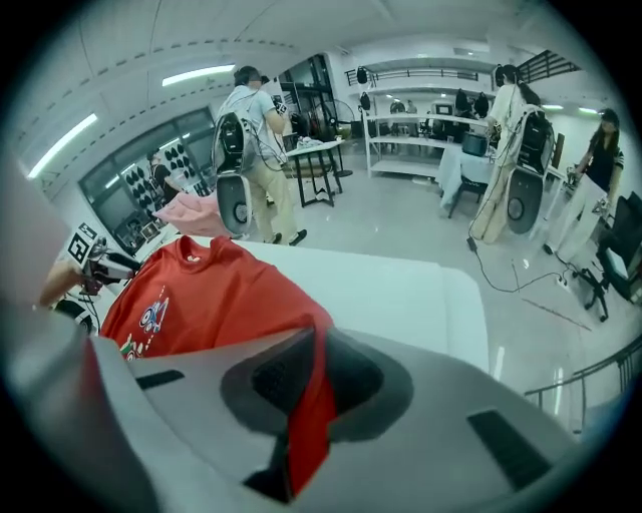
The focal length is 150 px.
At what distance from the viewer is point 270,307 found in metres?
0.140

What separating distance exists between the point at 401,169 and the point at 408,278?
8.799ft

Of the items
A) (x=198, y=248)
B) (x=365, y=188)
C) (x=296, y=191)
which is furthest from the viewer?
(x=296, y=191)

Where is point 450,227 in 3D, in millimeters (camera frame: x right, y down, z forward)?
(1293, -263, 1209)

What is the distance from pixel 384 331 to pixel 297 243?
4.791 feet

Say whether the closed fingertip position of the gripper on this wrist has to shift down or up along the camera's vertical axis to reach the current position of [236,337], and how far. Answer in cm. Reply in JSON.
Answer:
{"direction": "down", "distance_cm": 3.0}

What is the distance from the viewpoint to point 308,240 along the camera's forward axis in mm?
1526

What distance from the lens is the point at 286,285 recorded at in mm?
154

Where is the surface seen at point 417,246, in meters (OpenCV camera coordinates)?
(0.836, -0.065, 1.161)

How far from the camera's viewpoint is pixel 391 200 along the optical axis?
69.10 inches

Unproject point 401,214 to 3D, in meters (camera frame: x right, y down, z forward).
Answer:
(0.894, -0.435, 1.510)

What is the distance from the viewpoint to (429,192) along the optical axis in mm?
1725

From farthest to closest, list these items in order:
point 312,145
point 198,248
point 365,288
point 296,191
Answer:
1. point 296,191
2. point 312,145
3. point 198,248
4. point 365,288

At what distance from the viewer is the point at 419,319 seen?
0.338ft

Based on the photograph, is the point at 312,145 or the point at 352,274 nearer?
the point at 352,274

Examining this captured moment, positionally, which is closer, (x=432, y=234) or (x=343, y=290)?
(x=343, y=290)

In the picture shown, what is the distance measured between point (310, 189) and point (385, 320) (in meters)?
2.668

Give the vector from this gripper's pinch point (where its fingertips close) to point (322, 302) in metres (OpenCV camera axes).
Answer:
(0.009, -0.009, 0.031)

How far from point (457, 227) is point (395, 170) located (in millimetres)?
1421

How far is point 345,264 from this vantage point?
165 mm

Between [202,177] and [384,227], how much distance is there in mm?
4380

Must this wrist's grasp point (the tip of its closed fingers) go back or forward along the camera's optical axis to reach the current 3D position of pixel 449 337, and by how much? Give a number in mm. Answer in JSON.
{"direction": "back", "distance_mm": 21}

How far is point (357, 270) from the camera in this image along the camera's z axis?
6.10 inches

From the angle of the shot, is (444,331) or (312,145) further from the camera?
(312,145)

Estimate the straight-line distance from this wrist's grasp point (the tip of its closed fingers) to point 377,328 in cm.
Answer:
5.3

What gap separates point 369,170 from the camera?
2364 millimetres

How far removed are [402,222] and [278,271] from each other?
1569 mm
